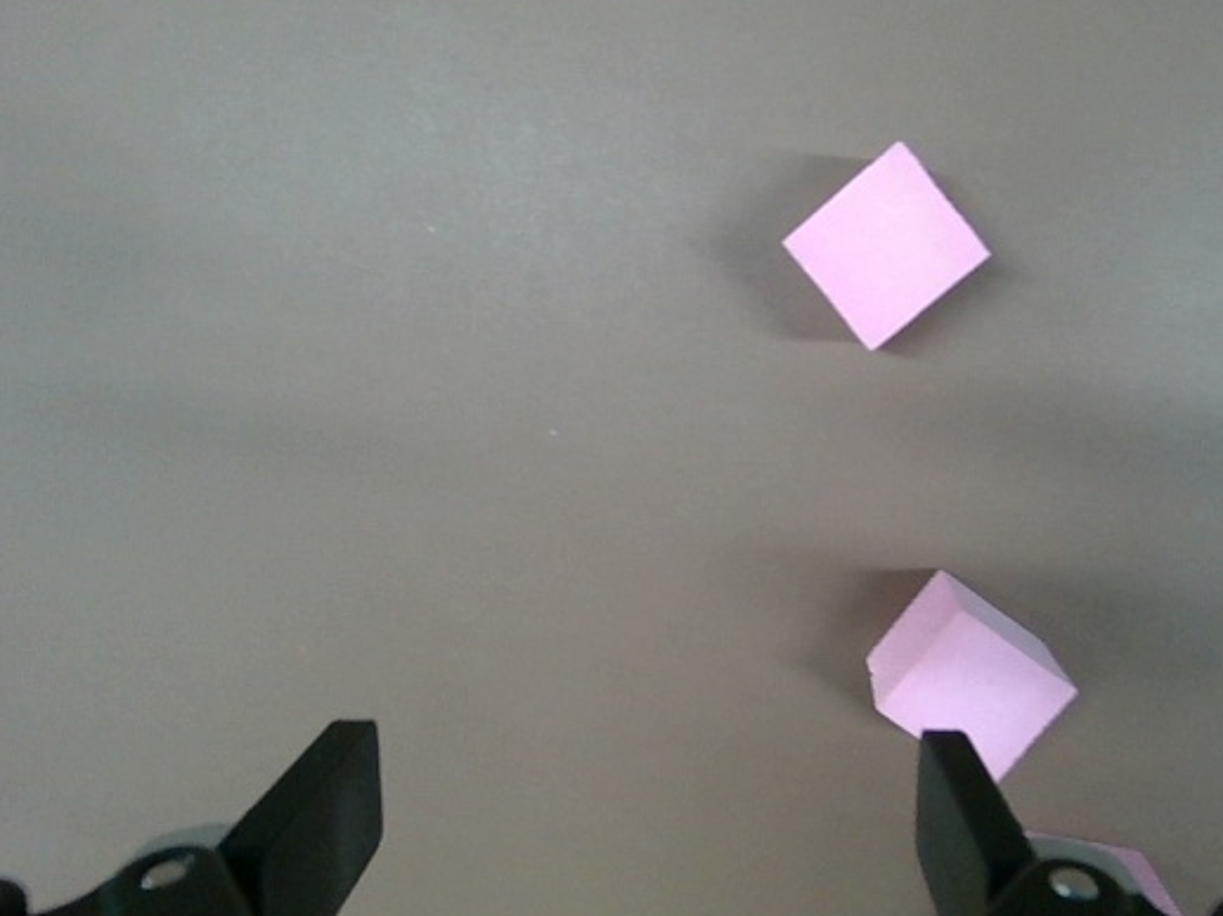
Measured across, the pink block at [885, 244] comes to sixty-one millimetres.
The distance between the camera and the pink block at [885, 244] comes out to three hundred seventy-three millimetres.
